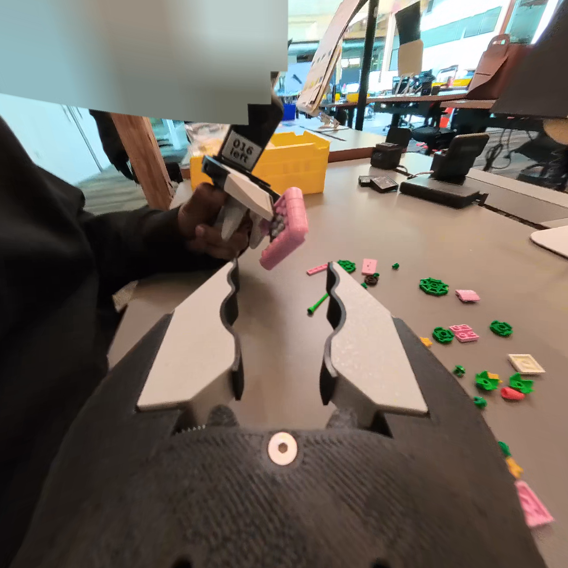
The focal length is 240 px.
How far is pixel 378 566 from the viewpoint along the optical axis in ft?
0.125

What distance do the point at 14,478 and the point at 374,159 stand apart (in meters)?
0.824

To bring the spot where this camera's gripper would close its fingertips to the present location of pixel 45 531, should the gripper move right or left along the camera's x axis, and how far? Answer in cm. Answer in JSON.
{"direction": "left", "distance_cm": 4.3}

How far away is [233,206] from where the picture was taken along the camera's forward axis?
21.7cm

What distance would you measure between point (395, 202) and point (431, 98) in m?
2.113

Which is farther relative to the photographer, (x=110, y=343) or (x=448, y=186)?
(x=448, y=186)

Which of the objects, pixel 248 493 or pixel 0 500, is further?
pixel 0 500

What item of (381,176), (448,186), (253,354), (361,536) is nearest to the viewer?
(361,536)

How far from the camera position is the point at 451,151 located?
1.686ft

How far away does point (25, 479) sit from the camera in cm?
14.6

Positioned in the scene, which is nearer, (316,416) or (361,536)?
(361,536)

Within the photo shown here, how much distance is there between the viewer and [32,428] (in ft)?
0.519

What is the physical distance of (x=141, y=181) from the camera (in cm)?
170.8

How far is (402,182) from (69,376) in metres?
0.592

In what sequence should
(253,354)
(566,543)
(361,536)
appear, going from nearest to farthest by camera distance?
(361,536), (566,543), (253,354)

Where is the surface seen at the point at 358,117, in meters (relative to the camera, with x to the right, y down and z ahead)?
(0.455, -1.017, 1.456)

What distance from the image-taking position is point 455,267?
299 mm

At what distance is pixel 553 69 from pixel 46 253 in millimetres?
563

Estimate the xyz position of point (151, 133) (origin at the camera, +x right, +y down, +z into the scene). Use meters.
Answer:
(-0.911, -1.040, 1.644)

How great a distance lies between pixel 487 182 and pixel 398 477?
690 mm

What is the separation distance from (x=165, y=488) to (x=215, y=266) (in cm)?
30.9

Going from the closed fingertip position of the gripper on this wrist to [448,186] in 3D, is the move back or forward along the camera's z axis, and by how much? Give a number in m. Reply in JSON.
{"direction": "forward", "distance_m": 0.311}

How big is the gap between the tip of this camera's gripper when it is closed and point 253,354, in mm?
108

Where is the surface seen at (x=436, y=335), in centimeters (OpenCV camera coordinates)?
(13.8, 4.7, 21.6)

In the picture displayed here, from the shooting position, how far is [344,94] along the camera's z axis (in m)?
4.143

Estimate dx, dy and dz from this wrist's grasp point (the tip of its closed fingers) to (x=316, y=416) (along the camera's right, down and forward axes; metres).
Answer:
(0.023, 0.111, 0.021)

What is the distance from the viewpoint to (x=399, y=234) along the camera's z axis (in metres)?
0.373
